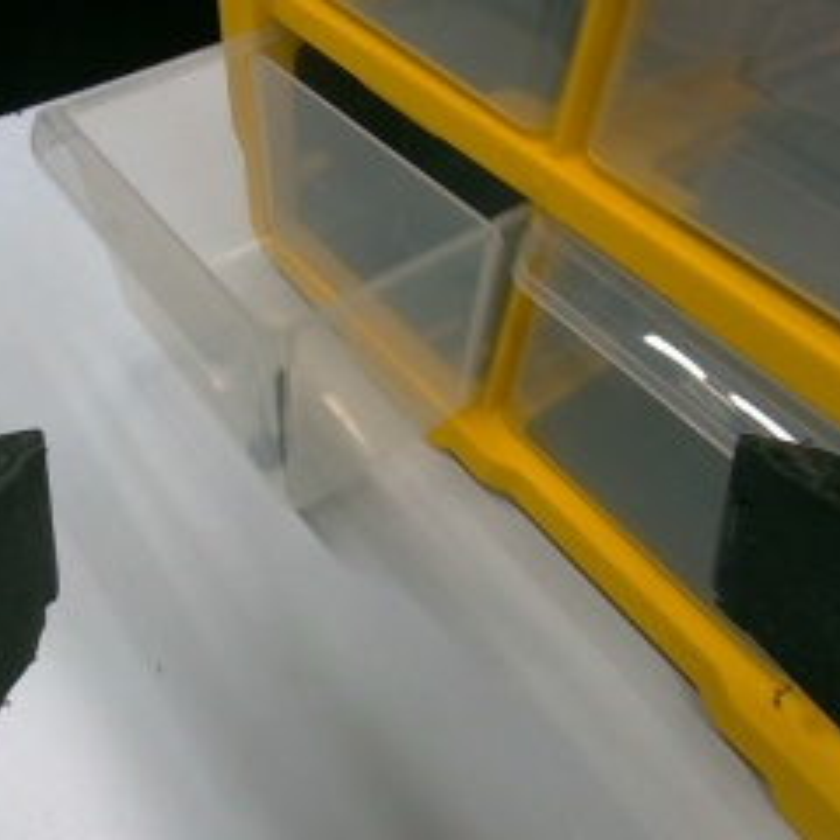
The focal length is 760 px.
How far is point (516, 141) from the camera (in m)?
0.181
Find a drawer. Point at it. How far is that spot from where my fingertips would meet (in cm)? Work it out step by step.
Where the fingertips would meet: at (380, 477), depth ≈ 11.2 cm
Drawer: at (313, 274), depth ≈ 29.2 cm
Ahead = object depth − fingertip depth = 29.2 − 11.2 = 18.0 cm
Right of the fingertips ≈ -1.1 cm
Down from the fingertips ≈ -6.5 cm
Total distance = √(ahead² + right² + down²) = √(18.0² + (-1.1)² + (-6.5)²) = 19.2 cm
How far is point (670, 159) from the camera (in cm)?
15.4
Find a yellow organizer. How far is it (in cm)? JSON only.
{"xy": [757, 148], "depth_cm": 13.9}
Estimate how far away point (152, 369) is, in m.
0.297
